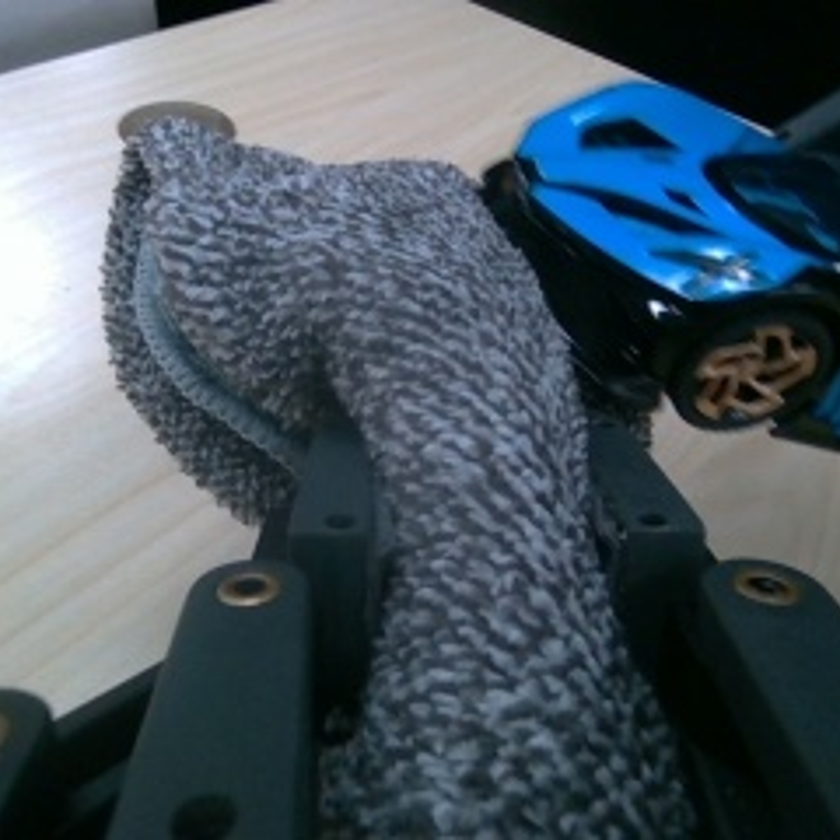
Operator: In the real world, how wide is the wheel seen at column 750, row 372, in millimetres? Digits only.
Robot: 22
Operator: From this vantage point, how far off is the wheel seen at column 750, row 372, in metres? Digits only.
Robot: 0.105
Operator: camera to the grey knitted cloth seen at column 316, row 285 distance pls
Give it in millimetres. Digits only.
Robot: 87
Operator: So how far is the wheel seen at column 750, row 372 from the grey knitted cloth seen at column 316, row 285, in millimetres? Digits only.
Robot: 62
